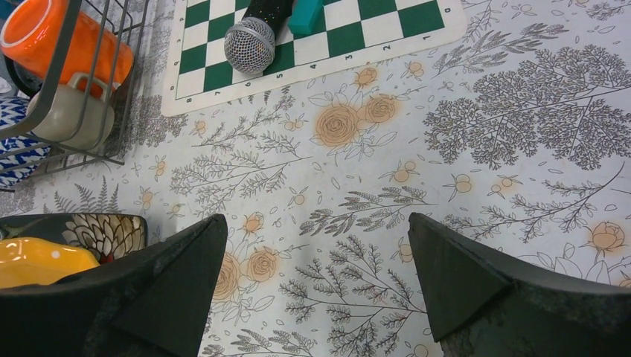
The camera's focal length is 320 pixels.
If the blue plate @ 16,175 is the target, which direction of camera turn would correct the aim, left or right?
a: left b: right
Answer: a
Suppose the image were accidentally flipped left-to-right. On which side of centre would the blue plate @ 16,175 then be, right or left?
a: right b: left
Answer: a
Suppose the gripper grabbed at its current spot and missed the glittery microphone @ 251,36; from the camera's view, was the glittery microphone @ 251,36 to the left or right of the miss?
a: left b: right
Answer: a
